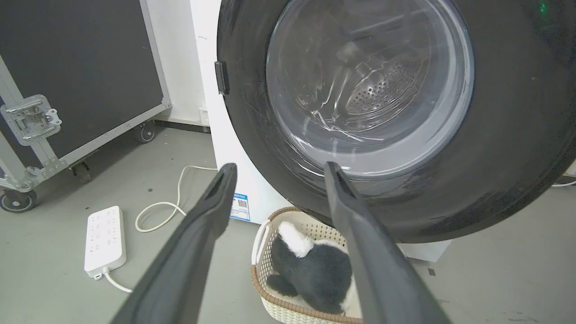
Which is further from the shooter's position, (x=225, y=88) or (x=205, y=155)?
(x=205, y=155)

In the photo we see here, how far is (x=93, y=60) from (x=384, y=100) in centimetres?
99.6

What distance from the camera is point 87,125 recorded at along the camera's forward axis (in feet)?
2.623

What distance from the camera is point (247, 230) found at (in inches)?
26.96

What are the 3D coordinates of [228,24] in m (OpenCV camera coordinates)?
(-0.094, -0.220, 0.361)

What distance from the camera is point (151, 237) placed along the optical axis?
66.7cm

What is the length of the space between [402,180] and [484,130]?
0.494 feet

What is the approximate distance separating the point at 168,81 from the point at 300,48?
99.6 cm

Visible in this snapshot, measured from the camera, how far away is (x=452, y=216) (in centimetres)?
35.1

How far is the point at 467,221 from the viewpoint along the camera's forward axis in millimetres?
334

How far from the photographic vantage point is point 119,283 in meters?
0.551

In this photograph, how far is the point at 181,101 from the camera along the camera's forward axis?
1189 mm

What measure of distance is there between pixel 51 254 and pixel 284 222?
71.0 centimetres

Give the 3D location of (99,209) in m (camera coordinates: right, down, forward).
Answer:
(-0.668, 0.187, 0.768)

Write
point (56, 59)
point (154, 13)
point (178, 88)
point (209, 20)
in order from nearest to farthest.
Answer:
point (209, 20) → point (56, 59) → point (154, 13) → point (178, 88)

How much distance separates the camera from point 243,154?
53.3cm

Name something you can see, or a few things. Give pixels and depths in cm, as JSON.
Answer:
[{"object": "door", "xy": [504, 135], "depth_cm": 30.6}, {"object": "black wheeled case", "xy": [68, 68], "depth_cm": 70.0}]

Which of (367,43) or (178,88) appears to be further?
(178,88)
